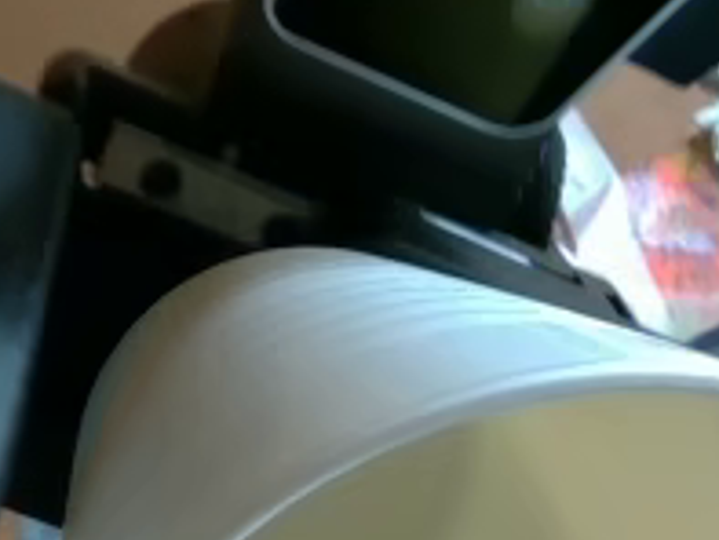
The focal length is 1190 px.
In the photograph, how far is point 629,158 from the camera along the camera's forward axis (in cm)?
110.5

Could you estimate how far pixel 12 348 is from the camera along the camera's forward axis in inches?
5.06

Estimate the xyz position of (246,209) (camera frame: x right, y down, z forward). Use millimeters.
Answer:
(-17, -9, 179)

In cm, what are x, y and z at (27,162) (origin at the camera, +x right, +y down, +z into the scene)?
(-4.1, -1.4, 14.5)

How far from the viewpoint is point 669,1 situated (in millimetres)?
155

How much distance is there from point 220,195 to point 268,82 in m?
0.018

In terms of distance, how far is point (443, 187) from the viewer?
7.58 inches

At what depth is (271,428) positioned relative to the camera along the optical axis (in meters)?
0.087

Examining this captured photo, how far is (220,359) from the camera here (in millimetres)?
109

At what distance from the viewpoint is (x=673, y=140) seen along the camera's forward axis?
1.110 metres

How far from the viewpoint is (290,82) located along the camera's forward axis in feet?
0.567

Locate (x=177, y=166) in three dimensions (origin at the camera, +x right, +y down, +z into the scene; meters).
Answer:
(-0.027, -0.016, 0.177)

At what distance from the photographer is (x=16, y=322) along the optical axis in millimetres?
131
